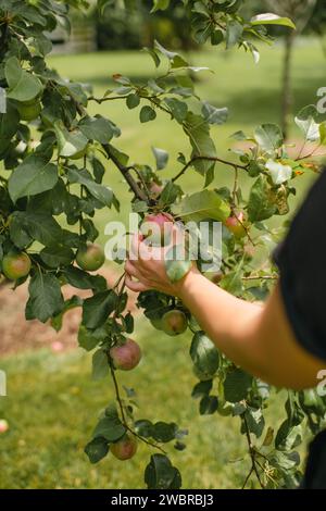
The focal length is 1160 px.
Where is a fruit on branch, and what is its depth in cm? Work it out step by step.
Pixel: (158, 228)
Edges: (157, 246), (159, 213)
Size in the image = sqrt((159 - 157)**2 + (246 - 213)**2) = 33 px
Real size ~ 5.8 cm
Depth = focal length * real size / size in the image = 1160 * 5.8 / 33 = 203.9 cm
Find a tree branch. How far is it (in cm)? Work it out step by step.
Pixel: (207, 159)
Edges: (174, 176), (246, 166)
Size in the image = sqrt((246 - 174)**2 + (176 - 166)**2) = 73 px
Real size ~ 14.3 cm
Depth = focal length * real size / size in the image = 1160 * 14.3 / 73 = 227.2 cm
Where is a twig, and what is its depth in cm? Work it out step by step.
Pixel: (124, 415)
Edges: (108, 354), (163, 453)
Size in the image = sqrt((163 - 108)**2 + (453 - 354)**2) = 113 px
Real size ~ 23.0 cm
Depth = focal length * real size / size in the image = 1160 * 23.0 / 113 = 236.1 cm
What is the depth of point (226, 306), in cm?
178.9
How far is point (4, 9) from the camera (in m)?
2.253
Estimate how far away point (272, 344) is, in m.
1.659
